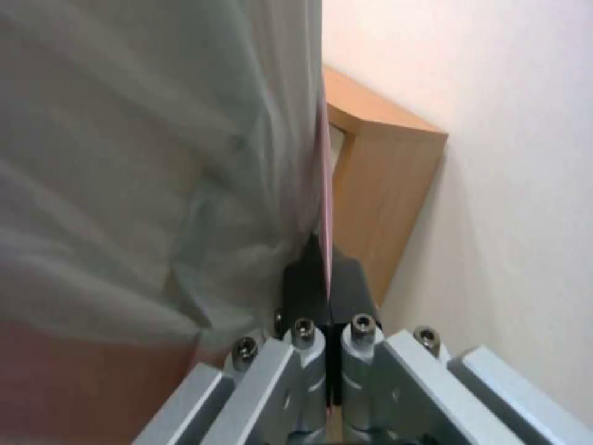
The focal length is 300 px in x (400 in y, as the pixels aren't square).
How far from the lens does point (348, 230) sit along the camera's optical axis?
0.378 m

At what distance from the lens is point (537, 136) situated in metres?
0.455

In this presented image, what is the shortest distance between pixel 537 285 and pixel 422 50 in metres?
0.354

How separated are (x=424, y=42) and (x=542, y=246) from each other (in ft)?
1.057

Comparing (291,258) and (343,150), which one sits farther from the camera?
(343,150)

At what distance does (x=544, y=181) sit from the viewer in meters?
0.455

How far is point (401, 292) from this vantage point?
2.037ft

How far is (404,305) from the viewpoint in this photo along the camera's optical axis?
61.8 centimetres

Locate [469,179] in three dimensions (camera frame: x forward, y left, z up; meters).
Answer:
(0.519, -0.297, 0.056)

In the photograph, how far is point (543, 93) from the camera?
445mm

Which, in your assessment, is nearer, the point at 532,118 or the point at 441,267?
the point at 532,118

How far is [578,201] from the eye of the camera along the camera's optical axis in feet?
1.419

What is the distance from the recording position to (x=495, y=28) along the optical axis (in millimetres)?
475

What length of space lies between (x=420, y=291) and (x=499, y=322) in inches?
5.32

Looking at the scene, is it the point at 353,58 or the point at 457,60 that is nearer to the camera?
the point at 457,60

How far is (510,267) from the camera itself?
1.620 ft

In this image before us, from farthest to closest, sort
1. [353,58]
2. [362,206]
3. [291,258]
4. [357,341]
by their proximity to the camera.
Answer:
1. [353,58]
2. [362,206]
3. [291,258]
4. [357,341]

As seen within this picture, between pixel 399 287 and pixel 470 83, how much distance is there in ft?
1.019

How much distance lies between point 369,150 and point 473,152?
0.931 feet

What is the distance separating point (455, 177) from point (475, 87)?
11.6cm

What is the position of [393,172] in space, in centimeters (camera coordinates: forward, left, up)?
(41.2, -13.1, 5.1)

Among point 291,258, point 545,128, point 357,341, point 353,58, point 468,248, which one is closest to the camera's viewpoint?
point 357,341

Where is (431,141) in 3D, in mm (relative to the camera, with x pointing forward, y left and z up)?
(479, -214, 97)
